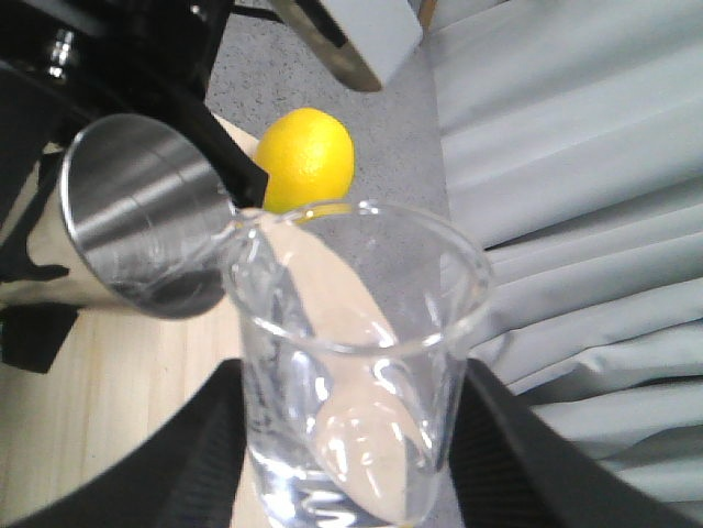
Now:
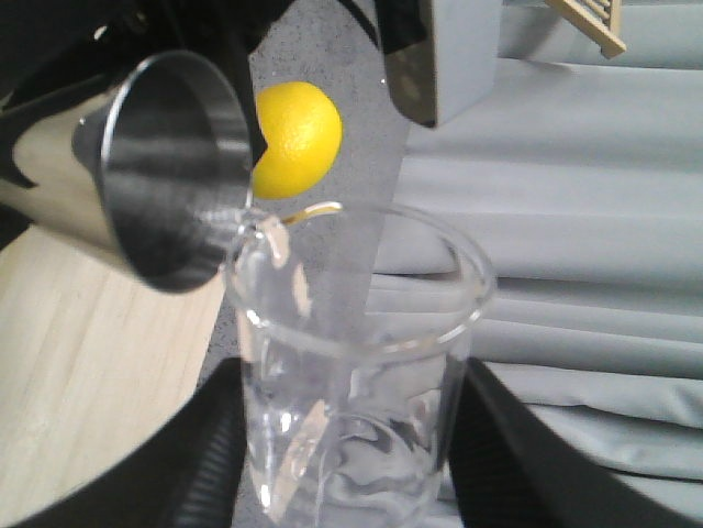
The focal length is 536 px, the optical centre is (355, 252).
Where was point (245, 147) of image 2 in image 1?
[201, 180]
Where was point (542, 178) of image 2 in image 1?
[587, 100]
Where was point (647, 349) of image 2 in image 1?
out of view
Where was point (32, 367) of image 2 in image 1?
hidden
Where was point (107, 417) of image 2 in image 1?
hidden
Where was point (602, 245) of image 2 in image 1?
[676, 140]
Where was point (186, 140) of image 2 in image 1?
[146, 193]
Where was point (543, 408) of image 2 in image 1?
[676, 328]
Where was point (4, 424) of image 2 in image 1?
hidden
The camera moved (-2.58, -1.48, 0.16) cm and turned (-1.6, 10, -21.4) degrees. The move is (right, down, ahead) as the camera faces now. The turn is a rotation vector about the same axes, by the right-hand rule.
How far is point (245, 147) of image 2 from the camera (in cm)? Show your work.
Match in image 1: (201, 180)
Lens distortion: small
Corrected for the turn = (201, 180) rotated by (1.6, -10, 21.4) degrees = (138, 87)
Shift in x = 138 − 245 = -107 px
Pixels from centre = 138 − 355 = -217 px
Depth = (focal length × move right − pixels from centre × move ahead) ÷ shift = (536 × (-2.58) − (-217) × 0.16) ÷ (-107) = (-1382.88 − (-34.72)) ÷ (-107) = -1348.16 ÷ (-107) = 12.6 cm
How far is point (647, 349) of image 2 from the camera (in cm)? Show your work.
Match in image 1: out of view, so can't triangulate
Depth by eye ≈ 56.0 cm
